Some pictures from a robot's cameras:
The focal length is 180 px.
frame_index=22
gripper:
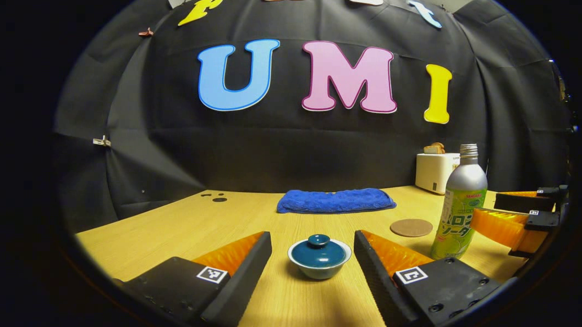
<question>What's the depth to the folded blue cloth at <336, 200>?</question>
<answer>50.4 cm.</answer>
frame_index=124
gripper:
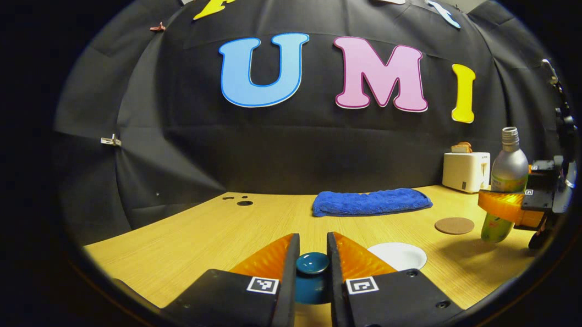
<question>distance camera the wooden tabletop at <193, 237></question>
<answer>28.8 cm.</answer>
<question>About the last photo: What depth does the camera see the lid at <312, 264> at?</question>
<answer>9.9 cm.</answer>
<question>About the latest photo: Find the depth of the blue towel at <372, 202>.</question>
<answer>44.3 cm.</answer>
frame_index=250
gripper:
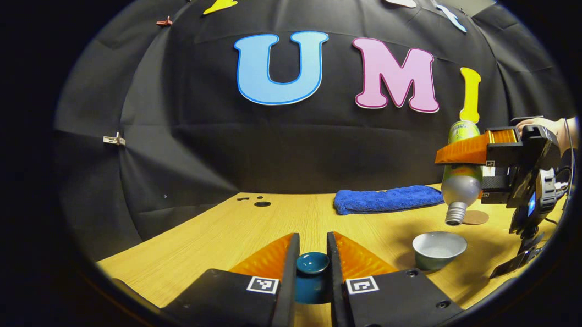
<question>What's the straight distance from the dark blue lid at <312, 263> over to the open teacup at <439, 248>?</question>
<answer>20.4 cm.</answer>
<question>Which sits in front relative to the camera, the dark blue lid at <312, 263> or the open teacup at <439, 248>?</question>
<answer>The dark blue lid.</answer>
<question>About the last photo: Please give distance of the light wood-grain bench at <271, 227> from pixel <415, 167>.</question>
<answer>58.4 cm.</answer>
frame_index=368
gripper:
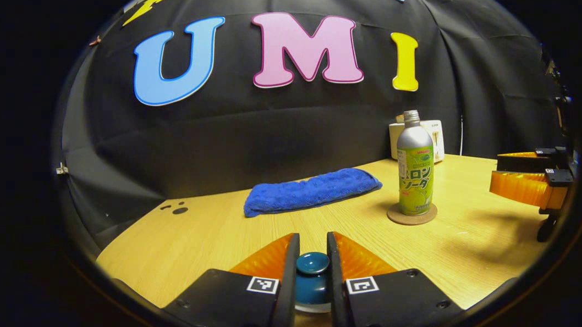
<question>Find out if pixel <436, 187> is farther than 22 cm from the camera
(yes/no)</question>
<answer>Yes.</answer>
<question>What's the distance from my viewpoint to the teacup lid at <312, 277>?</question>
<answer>9.1 cm.</answer>
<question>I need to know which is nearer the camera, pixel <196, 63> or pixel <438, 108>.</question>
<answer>Pixel <196, 63>.</answer>
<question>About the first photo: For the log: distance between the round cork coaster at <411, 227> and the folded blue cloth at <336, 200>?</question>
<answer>25.3 cm.</answer>
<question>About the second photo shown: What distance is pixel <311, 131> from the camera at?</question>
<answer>56.9 cm.</answer>
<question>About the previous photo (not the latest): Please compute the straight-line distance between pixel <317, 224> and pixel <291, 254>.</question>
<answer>29.0 cm.</answer>
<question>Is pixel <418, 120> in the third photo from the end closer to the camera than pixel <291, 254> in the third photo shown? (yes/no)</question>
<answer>No.</answer>
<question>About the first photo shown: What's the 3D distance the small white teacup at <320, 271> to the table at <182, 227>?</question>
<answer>33.5 cm.</answer>
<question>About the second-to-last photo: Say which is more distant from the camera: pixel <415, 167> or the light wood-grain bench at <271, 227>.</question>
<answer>Pixel <415, 167>.</answer>
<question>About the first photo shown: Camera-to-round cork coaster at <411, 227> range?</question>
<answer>27.7 cm.</answer>
